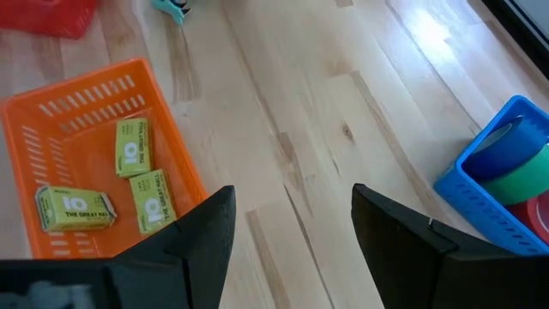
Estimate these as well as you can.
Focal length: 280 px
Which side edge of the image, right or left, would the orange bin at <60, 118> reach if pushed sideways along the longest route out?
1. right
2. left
1
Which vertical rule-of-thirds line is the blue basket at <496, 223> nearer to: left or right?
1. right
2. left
1
